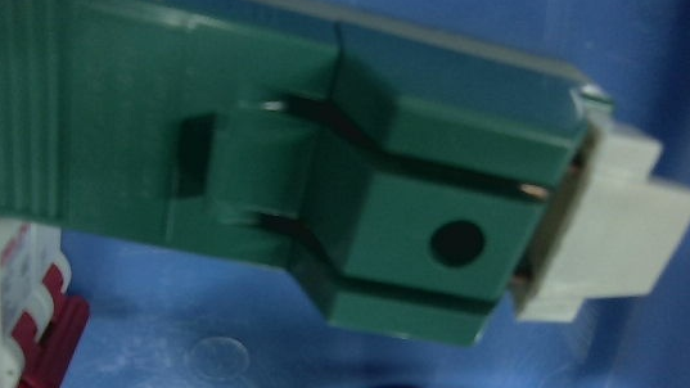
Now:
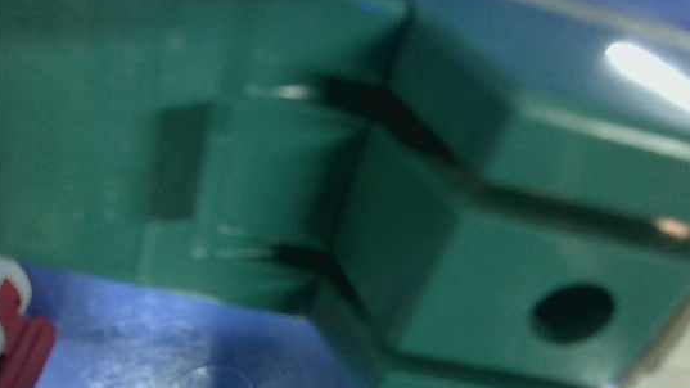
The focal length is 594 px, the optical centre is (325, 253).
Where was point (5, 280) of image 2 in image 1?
[53, 264]
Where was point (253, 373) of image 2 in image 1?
[250, 342]
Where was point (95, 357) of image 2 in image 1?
[119, 332]
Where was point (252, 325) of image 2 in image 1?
[249, 300]
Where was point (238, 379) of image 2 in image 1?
[238, 348]
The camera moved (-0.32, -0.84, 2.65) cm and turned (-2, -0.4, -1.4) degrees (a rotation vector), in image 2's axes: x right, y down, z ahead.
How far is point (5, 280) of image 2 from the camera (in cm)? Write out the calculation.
Same point in image 1: (53, 264)
Lens distortion: small
With the camera's turn undone = (53, 264) rotated by (2, 0.4, 1.4) degrees = (58, 237)
Parallax in x = 58 - 5 = 53 px
Pixels from centre = 58 - 325 = -267 px
Depth = (focal length × move right - pixels from centre × move ahead) / parallax = (594 × (-0.32) - (-267) × 2.65) / 53 = (-190.08 - (-707.55)) / 53 = 517.47 / 53 = 9.8 cm
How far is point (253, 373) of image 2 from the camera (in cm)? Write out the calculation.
Same point in image 1: (250, 342)
Lens distortion: small
With the camera's turn undone = (250, 342) rotated by (2, 0.4, 1.4) degrees = (253, 319)
Parallax in y = 319 - 373 = -54 px
Pixels from centre = 319 - 253 = 66 px
Depth = (focal length × move down - pixels from centre × move ahead) / parallax = (594 × (-0.84) - 66 × 2.65) / (-54) = (-498.96 - 174.9) / (-54) = -673.86 / (-54) = 12.5 cm
